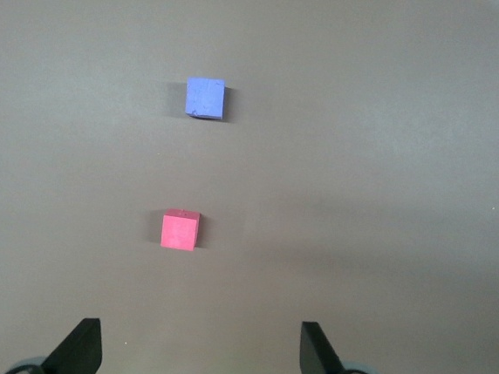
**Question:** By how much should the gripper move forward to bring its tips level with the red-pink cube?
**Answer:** Roughly 0.437 m.

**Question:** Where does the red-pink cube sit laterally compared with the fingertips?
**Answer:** Left 0.066 m.

